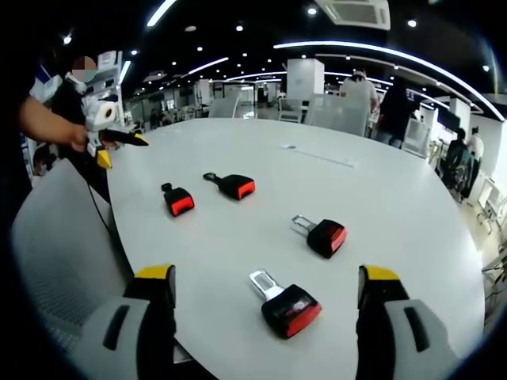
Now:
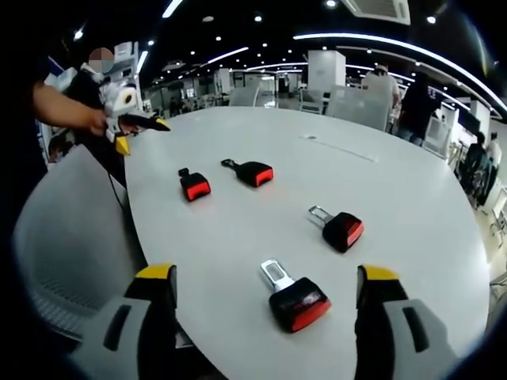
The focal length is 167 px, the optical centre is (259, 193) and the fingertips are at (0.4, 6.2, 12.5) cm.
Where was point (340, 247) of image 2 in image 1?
[325, 253]
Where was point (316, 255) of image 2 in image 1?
[302, 262]
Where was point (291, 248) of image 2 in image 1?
[277, 257]
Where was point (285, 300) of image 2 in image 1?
[277, 308]
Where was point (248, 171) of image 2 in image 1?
[230, 184]
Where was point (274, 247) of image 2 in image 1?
[261, 257]
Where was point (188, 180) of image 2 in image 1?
[172, 195]
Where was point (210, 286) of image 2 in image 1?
[201, 300]
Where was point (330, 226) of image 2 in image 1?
[314, 234]
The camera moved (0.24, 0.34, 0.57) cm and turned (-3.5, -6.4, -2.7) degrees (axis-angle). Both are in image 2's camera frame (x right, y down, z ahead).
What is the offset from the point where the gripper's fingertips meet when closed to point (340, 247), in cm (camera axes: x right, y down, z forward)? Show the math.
Match in image 1: (325, 253)
Lens distortion: too large to triangulate
Depth ≈ 19.2 cm
Right of the camera ≈ 10.6 cm
Down from the camera ≈ 7.0 cm
Offset = (right, down, depth) − fingertips = (10.6, 7.0, 19.2) − (0.4, 6.2, 12.5) = (10.2, 0.8, 6.7) cm
If I closed now, would that point be between the fingertips? no
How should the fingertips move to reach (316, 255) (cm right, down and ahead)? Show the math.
Match in image 1: (302, 262)
Lens distortion: small
With the camera's turn undone = (302, 262) rotated by (3.5, 6.4, 2.7) degrees = (318, 255)
Disparity in x = 318 − 316 = 2 px, too small to triangulate
Depth ≈ 19.8 cm
Right of the camera ≈ 7.4 cm
Down from the camera ≈ 8.0 cm
Offset = (right, down, depth) − fingertips = (7.4, 8.0, 19.8) − (0.4, 6.2, 12.5) = (7.0, 1.8, 7.3) cm
If I closed now, would that point be between the fingertips? no
